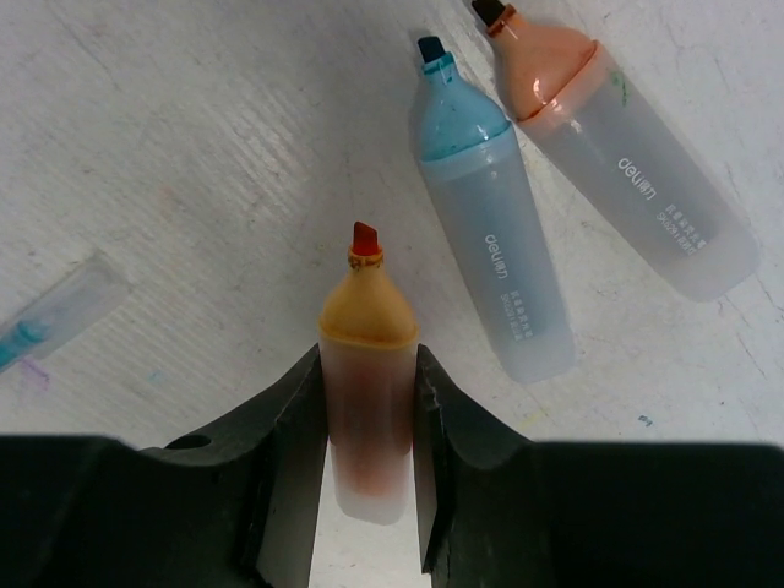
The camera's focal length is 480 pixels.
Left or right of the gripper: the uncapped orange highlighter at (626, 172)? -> right
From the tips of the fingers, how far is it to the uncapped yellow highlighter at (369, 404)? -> 2.5cm
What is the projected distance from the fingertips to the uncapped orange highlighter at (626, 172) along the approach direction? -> 1.5cm
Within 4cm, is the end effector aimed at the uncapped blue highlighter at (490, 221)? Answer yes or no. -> no
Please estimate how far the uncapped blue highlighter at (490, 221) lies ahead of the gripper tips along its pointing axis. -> 1.0cm
